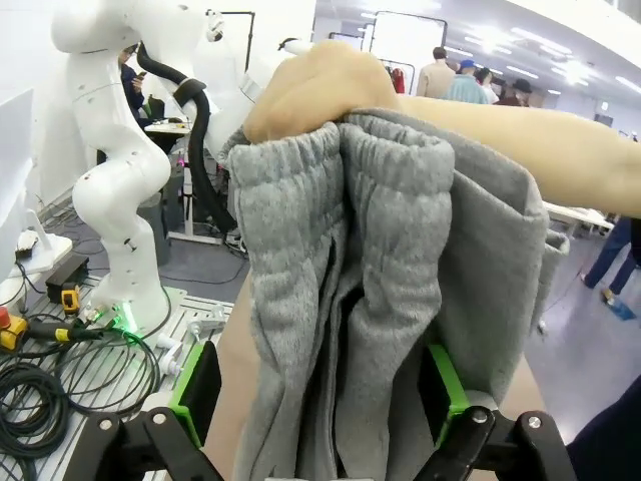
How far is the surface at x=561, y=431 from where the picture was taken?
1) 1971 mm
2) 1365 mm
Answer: 2
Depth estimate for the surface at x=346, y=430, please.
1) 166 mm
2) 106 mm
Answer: 2
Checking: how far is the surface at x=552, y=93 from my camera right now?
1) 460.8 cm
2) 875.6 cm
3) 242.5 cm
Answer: 1
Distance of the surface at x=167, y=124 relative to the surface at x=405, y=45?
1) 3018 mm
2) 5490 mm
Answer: 1
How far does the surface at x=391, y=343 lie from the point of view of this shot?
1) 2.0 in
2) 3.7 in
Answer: 2
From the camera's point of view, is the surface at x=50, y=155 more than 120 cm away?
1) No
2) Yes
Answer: 2
